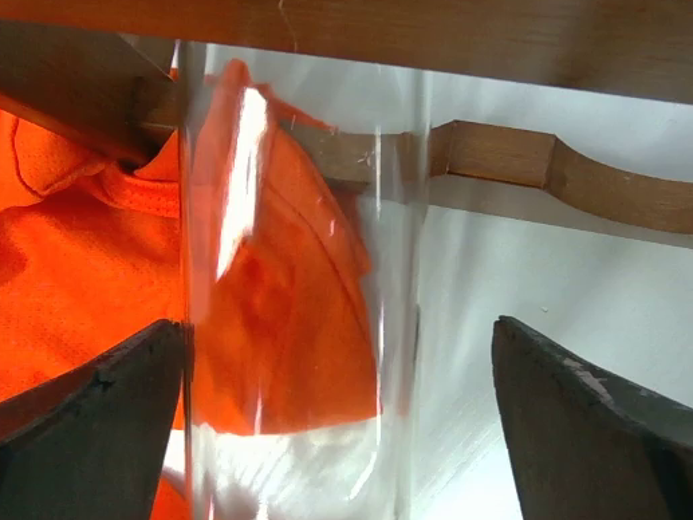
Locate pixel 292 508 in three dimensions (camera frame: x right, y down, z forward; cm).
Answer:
(-1.6, 7.3, 16.8)

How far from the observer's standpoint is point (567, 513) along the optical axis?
0.331ft

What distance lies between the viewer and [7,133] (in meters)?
0.17

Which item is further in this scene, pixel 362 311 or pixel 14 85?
pixel 362 311

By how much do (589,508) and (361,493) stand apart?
0.09m

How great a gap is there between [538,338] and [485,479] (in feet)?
0.28

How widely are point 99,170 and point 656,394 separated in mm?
169

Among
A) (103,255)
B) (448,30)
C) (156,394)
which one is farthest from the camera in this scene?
(103,255)

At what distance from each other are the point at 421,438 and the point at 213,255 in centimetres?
9.4

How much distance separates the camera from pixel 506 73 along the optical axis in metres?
0.08

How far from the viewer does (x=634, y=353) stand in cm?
18.4

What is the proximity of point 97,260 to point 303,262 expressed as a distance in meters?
0.07

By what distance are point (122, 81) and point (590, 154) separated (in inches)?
5.82

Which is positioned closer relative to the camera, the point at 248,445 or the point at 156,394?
the point at 156,394

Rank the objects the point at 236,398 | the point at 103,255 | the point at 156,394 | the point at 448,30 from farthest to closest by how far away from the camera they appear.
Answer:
the point at 103,255 → the point at 236,398 → the point at 156,394 → the point at 448,30

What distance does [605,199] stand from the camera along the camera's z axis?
16.4 cm

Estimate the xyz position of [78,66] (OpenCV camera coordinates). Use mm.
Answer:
(-69, -50, 148)

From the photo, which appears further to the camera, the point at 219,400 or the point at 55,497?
the point at 219,400

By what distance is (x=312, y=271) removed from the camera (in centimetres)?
15.9

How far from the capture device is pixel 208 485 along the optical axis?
164 mm

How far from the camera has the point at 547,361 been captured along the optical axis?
111 mm

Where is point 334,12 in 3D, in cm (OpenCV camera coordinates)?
(-0.2, -3.4, 7.8)

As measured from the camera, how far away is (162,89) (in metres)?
0.17
